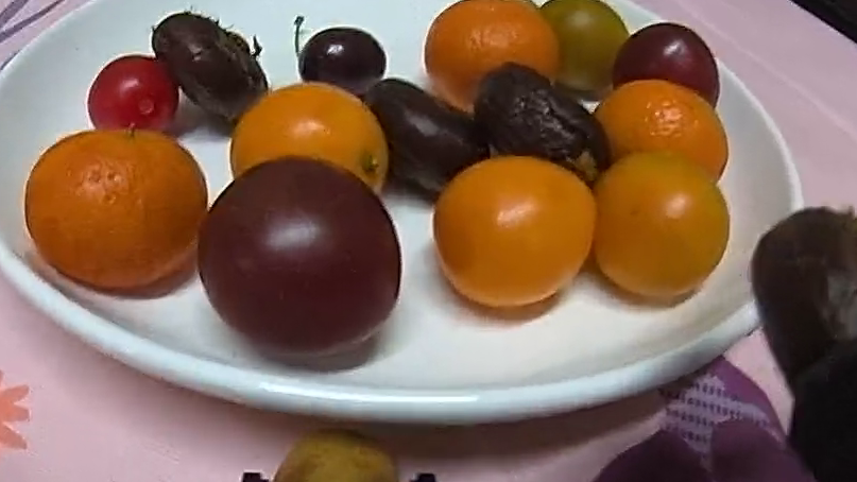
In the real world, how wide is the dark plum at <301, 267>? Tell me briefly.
To fit around the dark plum at <301, 267>, the fingers should spread 4 cm.
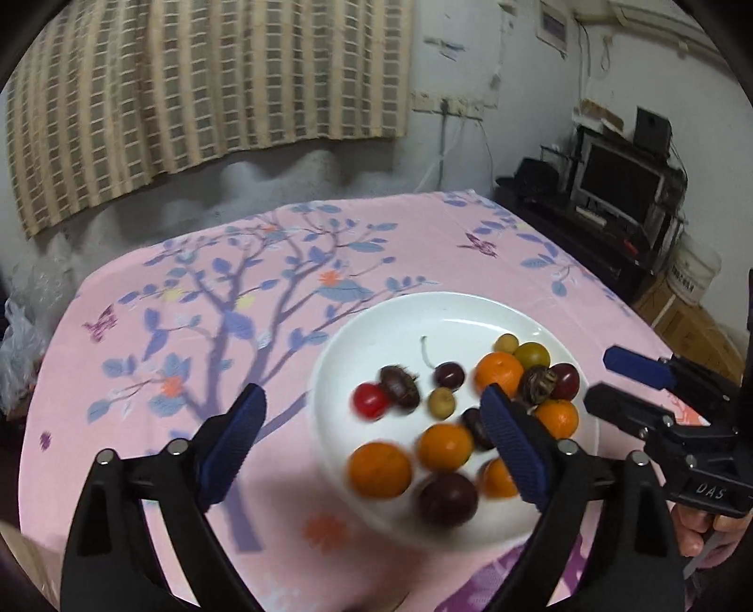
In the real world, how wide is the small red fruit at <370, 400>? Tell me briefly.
To fit around the small red fruit at <370, 400>, the fingers should spread 3 cm.
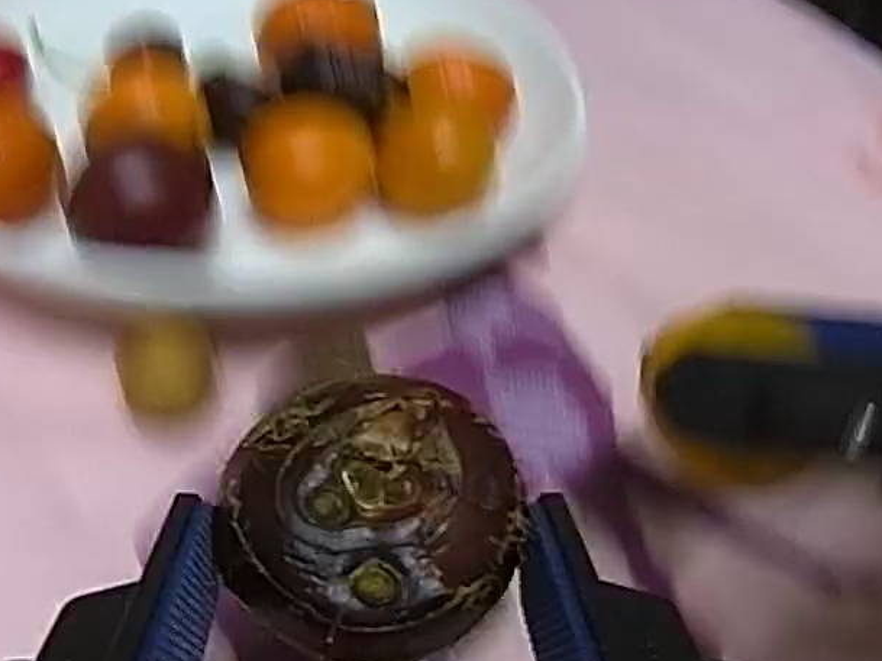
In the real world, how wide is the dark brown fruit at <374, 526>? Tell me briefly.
To fit around the dark brown fruit at <374, 526>, the fingers should spread 4 cm.
